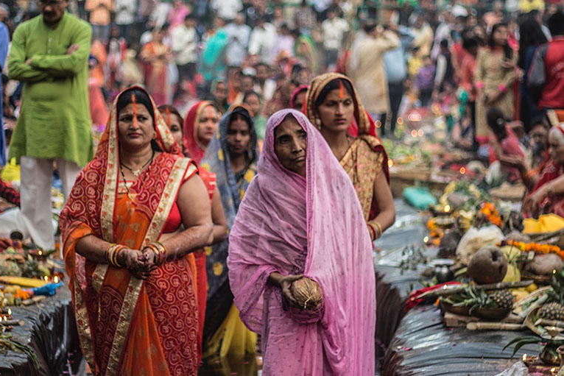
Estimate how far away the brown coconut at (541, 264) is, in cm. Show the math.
Endpoints: (524, 267), (563, 267)
True size: about 24.7 cm
Apparent size = 563 - 524 = 39 px
Focal length: about 930 px
Distance = focal length * true size / apparent size = 930 * 24.7 / 39 = 589.0 cm
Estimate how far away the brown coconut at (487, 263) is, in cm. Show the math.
Endpoints: (467, 265), (507, 265)
True size: about 24.1 cm
Apparent size = 507 - 467 = 40 px
Distance = focal length * true size / apparent size = 930 * 24.1 / 40 = 560.3 cm
